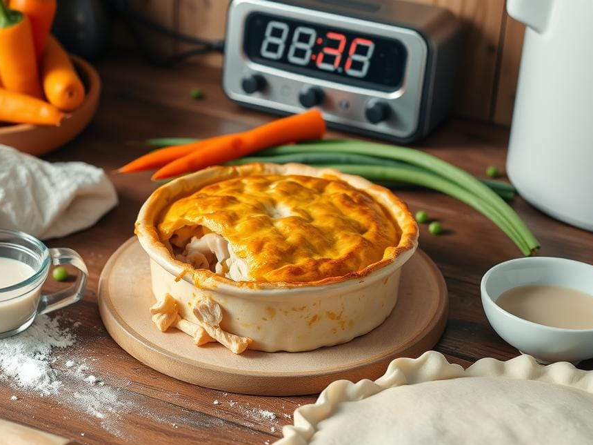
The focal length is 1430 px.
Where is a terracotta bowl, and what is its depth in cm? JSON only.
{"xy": [9, 136], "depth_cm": 129.6}
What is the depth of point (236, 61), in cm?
141.3
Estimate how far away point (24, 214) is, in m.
1.211
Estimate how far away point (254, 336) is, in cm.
107.3
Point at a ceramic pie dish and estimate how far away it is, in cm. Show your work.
Position in the image: (274, 256)
Endpoints: (143, 248), (410, 256)
Apparent size = √((410 - 143)² + (256 - 248)²) = 267 px
True size ≈ 20.3 cm
Depth = focal length · true size / apparent size = 1430 · 20.3 / 267 = 108.7 cm
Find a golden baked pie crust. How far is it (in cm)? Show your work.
Position in the image: (310, 263)
Endpoints: (141, 214), (416, 233)
Apparent size = √((416 - 141)² + (233 - 214)²) = 276 px
True size ≈ 21.4 cm
Depth = focal length · true size / apparent size = 1430 · 21.4 / 276 = 110.9 cm
